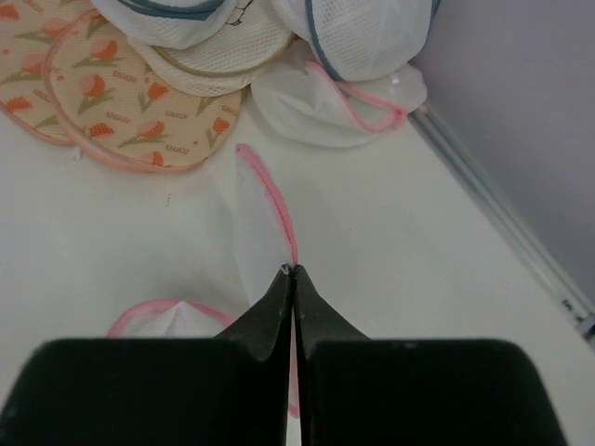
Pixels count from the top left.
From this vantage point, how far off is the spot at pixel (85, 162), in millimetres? 369 mm
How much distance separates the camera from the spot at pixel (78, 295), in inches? 12.8 in
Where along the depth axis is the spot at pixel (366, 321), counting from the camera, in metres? 0.349 m
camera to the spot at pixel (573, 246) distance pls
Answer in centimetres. 39.7 cm
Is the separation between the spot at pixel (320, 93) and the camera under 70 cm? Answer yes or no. yes
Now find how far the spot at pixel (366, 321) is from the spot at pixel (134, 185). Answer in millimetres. 268 mm
